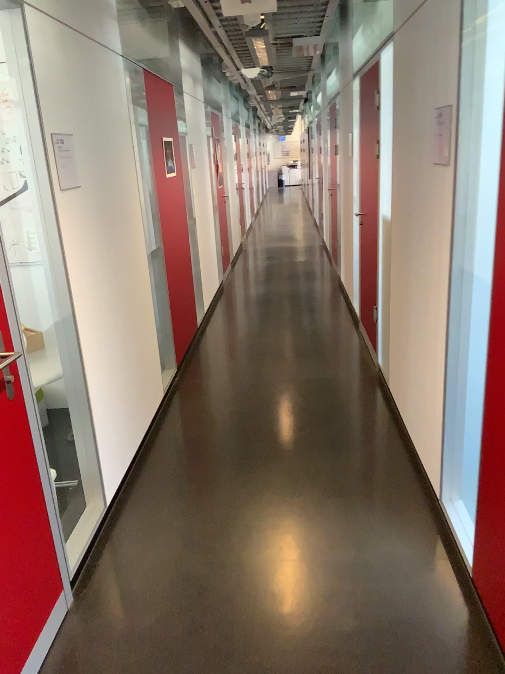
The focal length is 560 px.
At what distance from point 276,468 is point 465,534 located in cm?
112

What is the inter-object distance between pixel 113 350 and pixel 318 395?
158 centimetres

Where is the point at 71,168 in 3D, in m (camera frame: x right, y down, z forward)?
(-0.73, -0.65, 2.25)

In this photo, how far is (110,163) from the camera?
2.81 meters

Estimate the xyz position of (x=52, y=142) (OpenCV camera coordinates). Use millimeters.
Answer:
(-750, -706, 2109)

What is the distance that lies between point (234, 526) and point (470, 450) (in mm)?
1063

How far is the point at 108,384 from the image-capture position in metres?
2.62

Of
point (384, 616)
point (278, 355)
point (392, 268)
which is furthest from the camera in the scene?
point (278, 355)

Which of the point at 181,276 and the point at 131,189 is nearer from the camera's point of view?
the point at 131,189

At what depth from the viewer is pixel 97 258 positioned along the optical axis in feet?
8.32

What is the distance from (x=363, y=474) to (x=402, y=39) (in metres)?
2.21

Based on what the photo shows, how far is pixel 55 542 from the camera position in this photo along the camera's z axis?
200cm

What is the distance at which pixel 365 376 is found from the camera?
4.03 m

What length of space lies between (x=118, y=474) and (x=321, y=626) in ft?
4.14

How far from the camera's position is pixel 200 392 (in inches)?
156

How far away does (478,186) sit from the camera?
1.99 meters

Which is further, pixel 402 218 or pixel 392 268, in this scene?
pixel 392 268

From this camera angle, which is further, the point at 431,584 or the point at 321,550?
the point at 321,550

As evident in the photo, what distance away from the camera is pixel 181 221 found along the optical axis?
4660 mm

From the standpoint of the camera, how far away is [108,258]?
2.70m

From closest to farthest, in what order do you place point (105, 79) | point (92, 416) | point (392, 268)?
point (92, 416), point (105, 79), point (392, 268)

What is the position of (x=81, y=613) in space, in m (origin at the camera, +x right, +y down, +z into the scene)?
(-0.63, 1.05, 2.06)

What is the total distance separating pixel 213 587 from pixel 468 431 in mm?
1168
